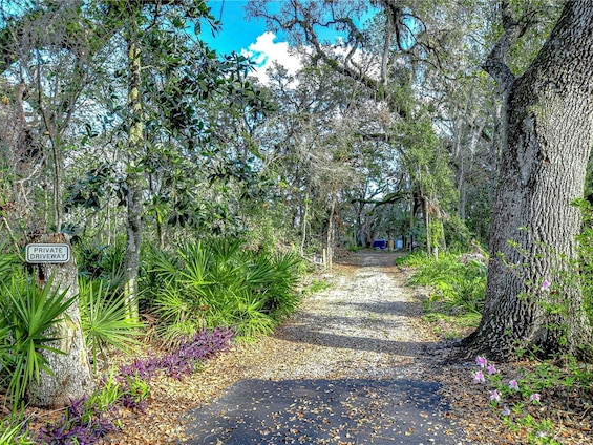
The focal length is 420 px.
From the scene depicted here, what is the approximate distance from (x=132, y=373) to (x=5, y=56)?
12.6ft

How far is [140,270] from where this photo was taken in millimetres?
6284

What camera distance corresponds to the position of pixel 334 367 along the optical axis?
4994mm

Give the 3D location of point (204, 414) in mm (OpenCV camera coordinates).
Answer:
(-837, 1736, 3788)

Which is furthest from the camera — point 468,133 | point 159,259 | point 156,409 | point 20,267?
point 468,133

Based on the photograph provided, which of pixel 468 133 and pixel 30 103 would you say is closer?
pixel 30 103

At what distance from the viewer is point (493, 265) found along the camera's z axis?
15.9 ft

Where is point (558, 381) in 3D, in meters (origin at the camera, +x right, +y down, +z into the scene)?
(2.13, 1.29, 3.40)

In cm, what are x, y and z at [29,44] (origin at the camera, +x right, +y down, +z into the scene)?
(-266, -177, 416)

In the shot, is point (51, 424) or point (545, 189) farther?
point (545, 189)

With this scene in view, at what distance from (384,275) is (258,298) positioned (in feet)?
27.5

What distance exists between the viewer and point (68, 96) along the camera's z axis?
15.0ft

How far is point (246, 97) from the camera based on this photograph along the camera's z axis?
493cm

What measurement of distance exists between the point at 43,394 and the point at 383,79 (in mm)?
12003

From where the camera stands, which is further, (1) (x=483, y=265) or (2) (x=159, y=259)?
(1) (x=483, y=265)

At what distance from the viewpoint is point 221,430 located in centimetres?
342

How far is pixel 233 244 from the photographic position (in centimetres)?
660

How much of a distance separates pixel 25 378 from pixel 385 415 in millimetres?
2825

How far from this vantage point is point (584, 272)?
144 inches

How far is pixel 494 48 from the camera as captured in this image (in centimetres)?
547

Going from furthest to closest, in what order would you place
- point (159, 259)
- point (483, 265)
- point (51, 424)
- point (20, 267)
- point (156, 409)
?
point (483, 265), point (159, 259), point (20, 267), point (156, 409), point (51, 424)

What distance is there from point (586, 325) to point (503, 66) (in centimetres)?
315

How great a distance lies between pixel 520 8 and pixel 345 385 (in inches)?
241
